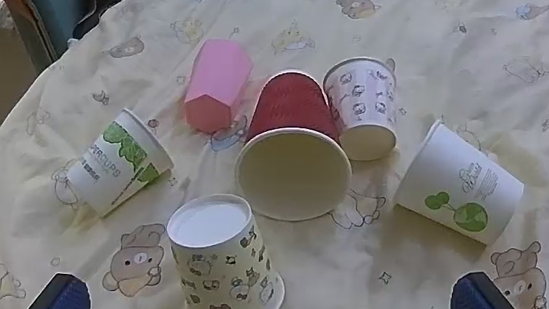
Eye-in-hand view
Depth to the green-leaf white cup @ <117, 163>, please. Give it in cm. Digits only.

36.0

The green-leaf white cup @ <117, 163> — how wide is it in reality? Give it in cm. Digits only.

5.9

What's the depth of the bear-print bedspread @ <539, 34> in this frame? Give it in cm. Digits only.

45.8

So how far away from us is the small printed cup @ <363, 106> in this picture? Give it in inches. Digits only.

14.1

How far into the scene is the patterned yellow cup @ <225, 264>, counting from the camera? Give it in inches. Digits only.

9.7

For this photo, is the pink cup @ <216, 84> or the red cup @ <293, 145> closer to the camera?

red cup

